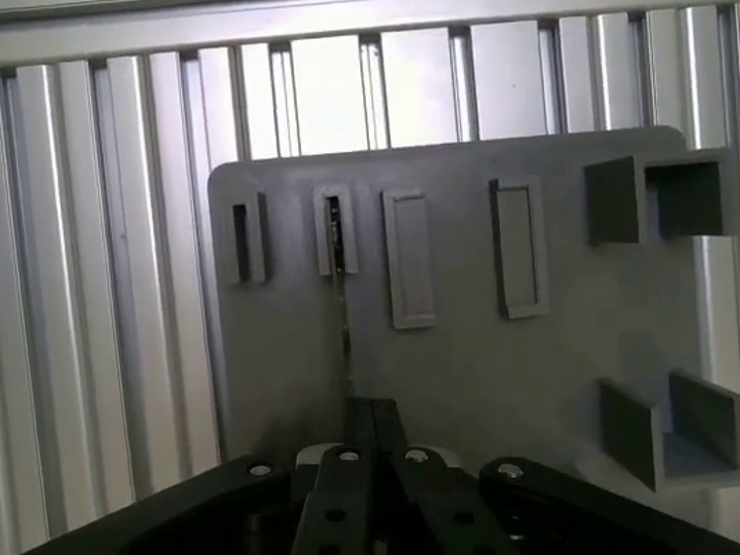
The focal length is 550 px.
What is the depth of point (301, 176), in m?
0.231
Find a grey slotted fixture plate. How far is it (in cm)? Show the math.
Pixel: (490, 318)
Opposite edges: (220, 308), (695, 308)
Size in the image = 695 - 220 = 475 px
True size: about 20.7 cm
Depth = focal length * true size / size in the image = 550 * 20.7 / 475 = 24.0 cm
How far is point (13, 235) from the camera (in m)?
0.238
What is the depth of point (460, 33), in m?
0.241
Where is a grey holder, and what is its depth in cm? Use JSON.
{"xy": [699, 454], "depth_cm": 21.5}
